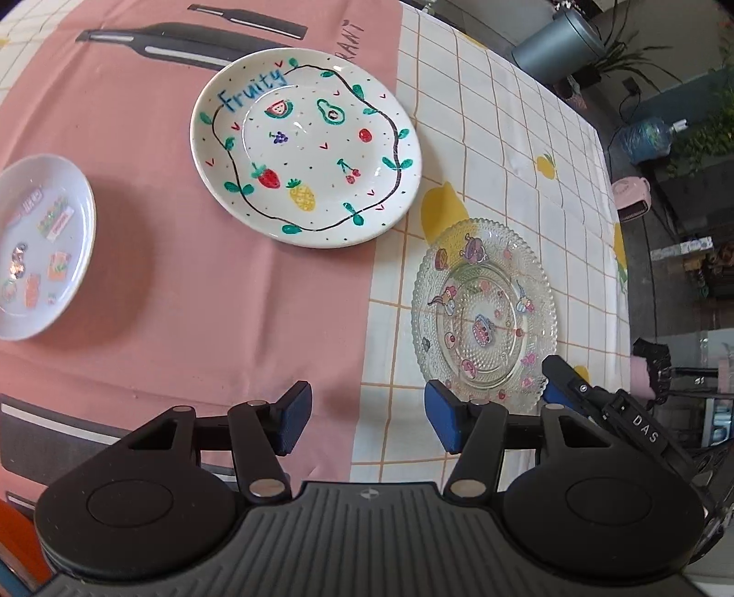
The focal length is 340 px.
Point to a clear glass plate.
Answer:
(483,312)

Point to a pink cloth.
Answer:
(183, 299)

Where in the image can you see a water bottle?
(647, 137)

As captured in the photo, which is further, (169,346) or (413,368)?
(413,368)

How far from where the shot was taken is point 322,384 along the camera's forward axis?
0.179m

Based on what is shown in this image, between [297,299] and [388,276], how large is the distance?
0.058 metres

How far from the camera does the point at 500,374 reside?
0.237 metres

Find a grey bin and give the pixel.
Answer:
(559, 41)

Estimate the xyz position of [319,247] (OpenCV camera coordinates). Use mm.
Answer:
(-25, -31, 175)

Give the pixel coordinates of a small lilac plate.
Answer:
[39, 245]

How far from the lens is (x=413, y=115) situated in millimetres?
234

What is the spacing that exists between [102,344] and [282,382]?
96 millimetres

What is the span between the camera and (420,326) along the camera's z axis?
0.688 ft

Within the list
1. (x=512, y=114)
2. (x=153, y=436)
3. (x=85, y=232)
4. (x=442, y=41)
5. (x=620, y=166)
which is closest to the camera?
(x=153, y=436)

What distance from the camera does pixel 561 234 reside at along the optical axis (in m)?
0.310

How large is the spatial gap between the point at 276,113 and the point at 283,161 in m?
0.035

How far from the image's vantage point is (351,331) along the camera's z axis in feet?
0.628

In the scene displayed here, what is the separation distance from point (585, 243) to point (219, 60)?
398 millimetres

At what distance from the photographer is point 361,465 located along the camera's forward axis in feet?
0.603

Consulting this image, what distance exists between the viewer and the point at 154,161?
0.487ft

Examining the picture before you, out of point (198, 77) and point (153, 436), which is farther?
point (198, 77)

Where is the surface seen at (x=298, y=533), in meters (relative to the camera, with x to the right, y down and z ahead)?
(-0.012, 0.038, 0.048)
